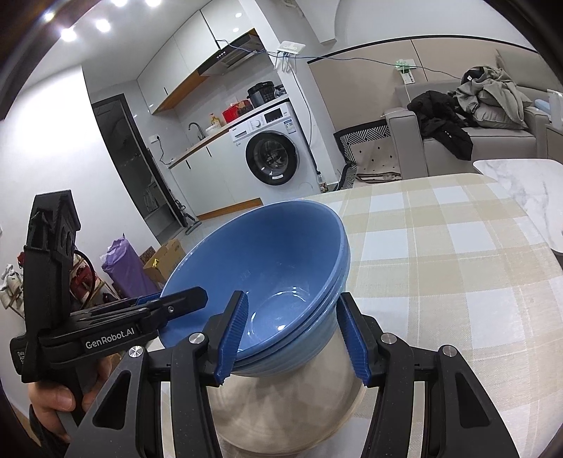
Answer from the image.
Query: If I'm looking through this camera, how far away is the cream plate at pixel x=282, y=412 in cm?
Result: 17.3 cm
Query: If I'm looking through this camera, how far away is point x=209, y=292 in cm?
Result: 21.3 cm
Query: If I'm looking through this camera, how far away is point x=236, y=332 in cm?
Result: 9.6 cm
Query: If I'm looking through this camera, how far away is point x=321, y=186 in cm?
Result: 185.3 cm
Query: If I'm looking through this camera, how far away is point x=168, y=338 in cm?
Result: 14.3 cm
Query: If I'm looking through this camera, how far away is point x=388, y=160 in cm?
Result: 197.5 cm
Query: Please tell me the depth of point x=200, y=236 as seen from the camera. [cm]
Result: 248.7 cm
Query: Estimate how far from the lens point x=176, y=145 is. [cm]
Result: 259.1 cm
